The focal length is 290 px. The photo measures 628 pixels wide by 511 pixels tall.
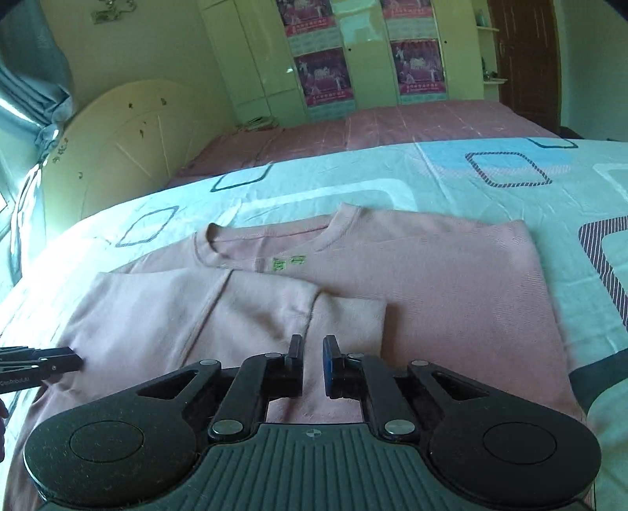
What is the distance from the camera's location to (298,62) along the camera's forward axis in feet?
6.10

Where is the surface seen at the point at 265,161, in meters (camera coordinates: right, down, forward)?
(-0.245, -0.555, 1.393)

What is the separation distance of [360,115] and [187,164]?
1.04 metres

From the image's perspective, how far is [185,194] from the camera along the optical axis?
50.9 centimetres

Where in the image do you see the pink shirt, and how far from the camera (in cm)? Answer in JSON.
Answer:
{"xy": [451, 291], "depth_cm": 20.1}

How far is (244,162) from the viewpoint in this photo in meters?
1.43

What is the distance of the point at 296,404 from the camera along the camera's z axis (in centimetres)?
16.5

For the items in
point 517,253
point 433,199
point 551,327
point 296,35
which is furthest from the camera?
point 296,35

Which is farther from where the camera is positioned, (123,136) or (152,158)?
(152,158)

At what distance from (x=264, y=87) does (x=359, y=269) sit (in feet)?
7.79

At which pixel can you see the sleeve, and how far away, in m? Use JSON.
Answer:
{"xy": [345, 322], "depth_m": 0.205}

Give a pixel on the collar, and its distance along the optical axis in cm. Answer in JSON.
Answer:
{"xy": [271, 236], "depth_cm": 31.9}

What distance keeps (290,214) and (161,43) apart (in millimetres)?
1853

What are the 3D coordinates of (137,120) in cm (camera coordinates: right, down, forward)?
(-87.4, -74.2, 111.1)

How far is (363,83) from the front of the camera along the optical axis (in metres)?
1.92

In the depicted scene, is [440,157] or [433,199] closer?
[433,199]

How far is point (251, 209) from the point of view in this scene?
384 millimetres

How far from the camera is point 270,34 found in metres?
1.70

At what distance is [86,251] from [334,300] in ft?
1.71

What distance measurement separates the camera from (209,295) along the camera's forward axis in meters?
0.25
